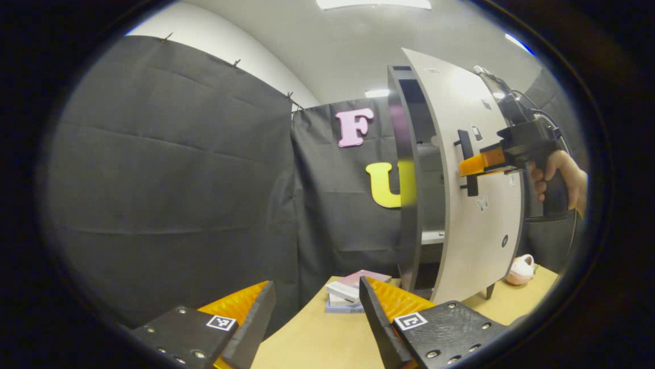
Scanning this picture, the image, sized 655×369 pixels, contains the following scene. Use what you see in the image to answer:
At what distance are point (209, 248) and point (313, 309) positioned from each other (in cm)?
50.8

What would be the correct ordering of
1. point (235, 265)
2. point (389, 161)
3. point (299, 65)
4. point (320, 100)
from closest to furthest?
point (235, 265), point (389, 161), point (299, 65), point (320, 100)

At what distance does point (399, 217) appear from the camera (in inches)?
39.43

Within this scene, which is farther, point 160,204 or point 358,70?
point 358,70

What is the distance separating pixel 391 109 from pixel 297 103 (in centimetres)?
118.5

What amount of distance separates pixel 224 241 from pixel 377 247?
2.704 feet

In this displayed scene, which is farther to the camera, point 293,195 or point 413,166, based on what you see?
point 293,195

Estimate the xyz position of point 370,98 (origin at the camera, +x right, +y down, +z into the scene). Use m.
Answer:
(0.371, -0.801, 1.314)

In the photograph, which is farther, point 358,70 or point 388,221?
point 358,70

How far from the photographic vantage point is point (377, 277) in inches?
26.24

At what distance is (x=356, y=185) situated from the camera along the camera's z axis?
1135mm

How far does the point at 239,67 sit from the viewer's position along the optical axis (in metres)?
0.89

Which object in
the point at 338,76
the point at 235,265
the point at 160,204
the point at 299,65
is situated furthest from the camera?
the point at 338,76

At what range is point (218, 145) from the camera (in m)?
0.73

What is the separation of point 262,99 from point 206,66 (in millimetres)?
507

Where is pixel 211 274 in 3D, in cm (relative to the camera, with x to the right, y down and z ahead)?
(-47.9, 43.3, 56.2)

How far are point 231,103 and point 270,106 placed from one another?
1.252 feet

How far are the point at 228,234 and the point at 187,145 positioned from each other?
0.48 metres

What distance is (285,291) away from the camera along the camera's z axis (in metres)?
0.90

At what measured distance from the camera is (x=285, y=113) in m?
1.33

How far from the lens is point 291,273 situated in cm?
100.6

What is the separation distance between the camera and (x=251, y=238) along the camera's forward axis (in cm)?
82.2

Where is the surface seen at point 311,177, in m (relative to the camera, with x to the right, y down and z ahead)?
(-0.108, -0.054, 1.204)
